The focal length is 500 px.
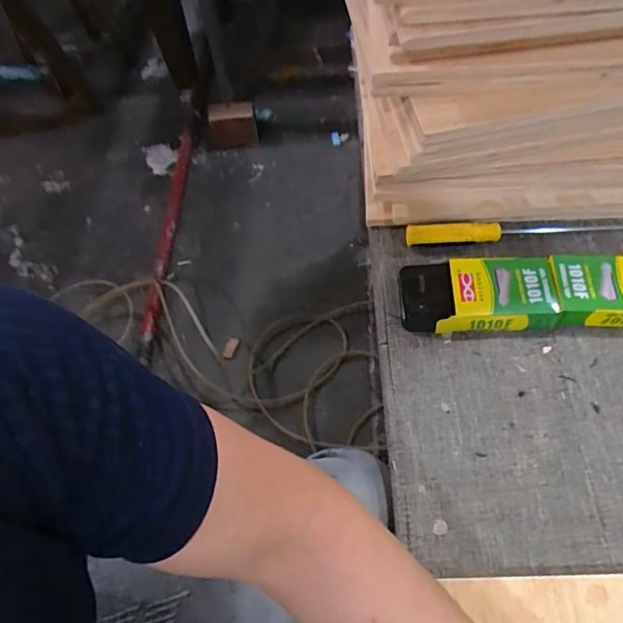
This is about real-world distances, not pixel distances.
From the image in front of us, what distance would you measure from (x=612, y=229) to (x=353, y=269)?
2.282 feet

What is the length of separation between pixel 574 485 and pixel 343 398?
2.094 feet

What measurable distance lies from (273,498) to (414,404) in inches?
9.64

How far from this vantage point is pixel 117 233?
1.454 metres

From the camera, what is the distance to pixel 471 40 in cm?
45.8

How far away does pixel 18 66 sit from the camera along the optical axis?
1668 mm

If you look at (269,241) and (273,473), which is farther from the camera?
(269,241)

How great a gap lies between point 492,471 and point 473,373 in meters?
0.103

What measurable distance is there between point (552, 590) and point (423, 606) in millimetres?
162

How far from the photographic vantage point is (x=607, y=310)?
528 millimetres

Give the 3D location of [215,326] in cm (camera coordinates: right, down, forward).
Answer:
(-22.0, 3.4, 115.4)

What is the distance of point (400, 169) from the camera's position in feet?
1.786

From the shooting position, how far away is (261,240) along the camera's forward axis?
4.653 ft

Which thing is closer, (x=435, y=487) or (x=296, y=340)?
(x=435, y=487)

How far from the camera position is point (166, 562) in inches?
11.22

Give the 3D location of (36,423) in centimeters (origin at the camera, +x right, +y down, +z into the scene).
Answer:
(-10.9, 4.5, 20.1)

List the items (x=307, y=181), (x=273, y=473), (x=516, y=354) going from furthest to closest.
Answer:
(x=307, y=181), (x=516, y=354), (x=273, y=473)

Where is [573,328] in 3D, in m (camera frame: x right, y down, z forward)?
(0.291, 0.019, 0.553)

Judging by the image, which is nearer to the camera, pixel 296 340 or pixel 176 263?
pixel 296 340

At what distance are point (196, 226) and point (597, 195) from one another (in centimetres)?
107.4

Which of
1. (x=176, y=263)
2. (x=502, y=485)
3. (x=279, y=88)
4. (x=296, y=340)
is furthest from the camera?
(x=279, y=88)

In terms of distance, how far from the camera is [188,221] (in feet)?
4.708

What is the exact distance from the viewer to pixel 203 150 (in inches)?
59.19
